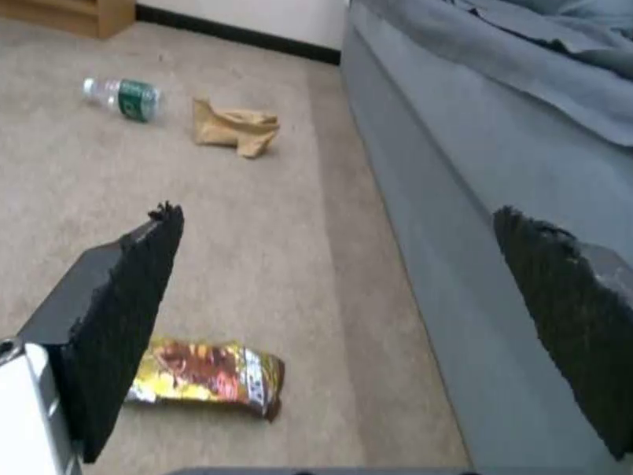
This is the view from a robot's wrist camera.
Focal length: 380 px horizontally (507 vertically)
Q1. does the surface at 563,141 sit further than 120 mm away from the lens
A1. Yes.

Q2. Work out how far the brown-gold snack wrapper at pixel 206,377 is from the camera's viewpoint. Roughly is fine.
A2. Around 377 mm.

Q3. Which lies at the greater depth: the surface at 307,92 or the surface at 275,312?
A3. The surface at 307,92.

Q4. Is the surface at 461,204 nearer the camera than the surface at 139,423 is?
A4. No.

Q5. Depth estimate for the surface at 247,86, please. Roughly is fine.
A5. Around 1147 mm.

